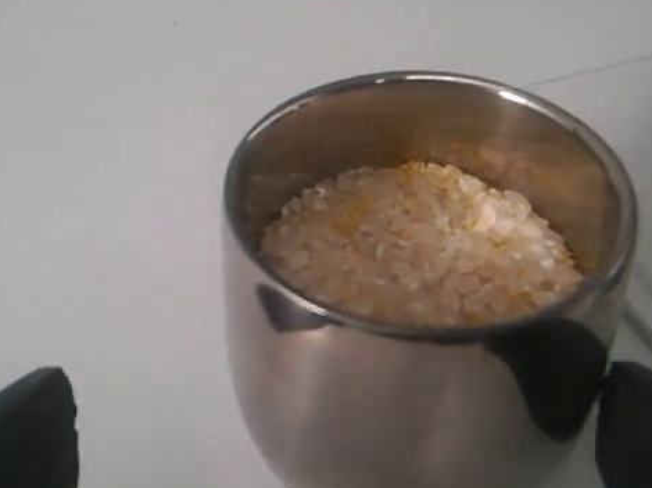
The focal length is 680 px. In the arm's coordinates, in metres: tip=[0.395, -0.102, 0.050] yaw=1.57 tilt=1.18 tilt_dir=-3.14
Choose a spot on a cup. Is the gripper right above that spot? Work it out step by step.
Cup: pixel (343, 388)
Where the gripper would land: (336, 413)
Gap right in the image ≈ 0.001 m
Gap up in the image ≈ -0.006 m, ignoring height (the point only appears above the landing spot because of the viewpoint)
Image right, in the arm's axes = (cos(yaw), sin(yaw)) = (cos(1.57), sin(1.57)) = (0.001, 1.000)
Image up, in the arm's axes = (-sin(yaw), cos(yaw)) = (-1.000, 0.001)
Move = gap right × image right + gap up × image up = 0.001 × (0.001, 1.000) + (-0.006) × (-1.000, 0.001) = (0.006, 0.001) m
New position = tip + move = (0.395, -0.102) + (0.006, 0.001) = (0.401, -0.101) m
Length of the move = √(0.006² + 0.001²) = 0.006 m
Lined up (within 0.02 m)? 0.006 < 0.02, so yes
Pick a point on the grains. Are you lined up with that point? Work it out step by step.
Grains: pixel (419, 241)
Where the gripper would land: (336, 413)
Gap right in the image ≈ 0.017 m
Gap up in the image ≈ 0.029 m
Image right, in the arm's axes = (cos(yaw), sin(yaw)) = (cos(1.57), sin(1.57)) = (0.001, 1.000)
Image up, in the arm's axes = (-sin(yaw), cos(yaw)) = (-1.000, 0.001)
Move = gap right × image right + gap up × image up = 0.017 × (0.001, 1.000) + 0.029 × (-1.000, 0.001) = (-0.029, 0.017) m
New position = tip + move = (0.395, -0.102) + (-0.029, 0.017) = (0.366, -0.085) m
Length of the move = √((-0.029)² + 0.017²) = 0.034 m
Lined up (within 0.02 m)? 0.034 ≥ 0.02, so no
